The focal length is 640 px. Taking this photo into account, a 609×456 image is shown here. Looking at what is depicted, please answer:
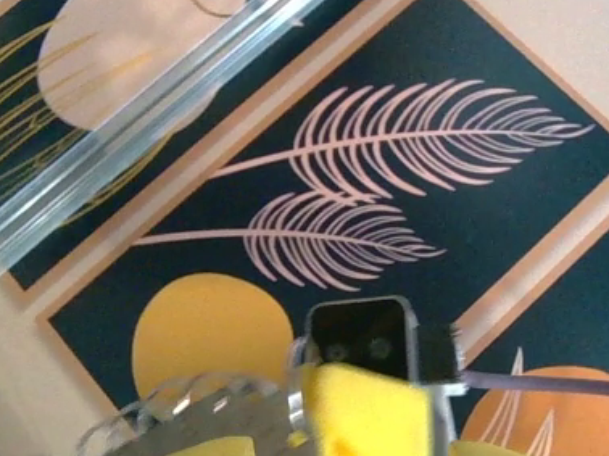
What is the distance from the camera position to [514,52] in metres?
0.734

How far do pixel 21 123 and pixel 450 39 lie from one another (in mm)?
478

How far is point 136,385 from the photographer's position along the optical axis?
27.65 inches

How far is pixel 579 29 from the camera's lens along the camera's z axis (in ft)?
2.397

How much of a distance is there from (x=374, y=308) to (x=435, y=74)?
544 mm

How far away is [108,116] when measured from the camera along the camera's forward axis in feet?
2.416

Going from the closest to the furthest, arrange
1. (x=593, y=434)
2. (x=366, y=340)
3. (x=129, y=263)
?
(x=366, y=340) < (x=593, y=434) < (x=129, y=263)

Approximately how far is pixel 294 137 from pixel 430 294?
0.238 metres

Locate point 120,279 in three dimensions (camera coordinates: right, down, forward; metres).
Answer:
(-0.207, 0.059, 0.731)

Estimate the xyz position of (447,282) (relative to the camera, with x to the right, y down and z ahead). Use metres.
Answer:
(0.156, 0.060, 0.686)

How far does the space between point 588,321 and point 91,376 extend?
0.543 metres

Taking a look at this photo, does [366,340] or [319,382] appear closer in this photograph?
[319,382]

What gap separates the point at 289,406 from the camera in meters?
0.156

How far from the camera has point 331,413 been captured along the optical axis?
0.491ft

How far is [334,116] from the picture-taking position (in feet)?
2.439

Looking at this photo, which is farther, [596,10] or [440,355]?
[596,10]

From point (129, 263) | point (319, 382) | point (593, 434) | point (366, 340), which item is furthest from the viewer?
point (129, 263)

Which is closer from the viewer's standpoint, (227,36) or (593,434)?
(593,434)

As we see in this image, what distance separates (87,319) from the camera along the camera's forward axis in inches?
28.54

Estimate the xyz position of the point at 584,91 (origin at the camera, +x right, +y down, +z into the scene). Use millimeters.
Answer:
(321, -157, 714)

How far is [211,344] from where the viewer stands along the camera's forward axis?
703 mm

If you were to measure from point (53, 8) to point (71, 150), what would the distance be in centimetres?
20.4

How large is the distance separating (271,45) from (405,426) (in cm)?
67.3
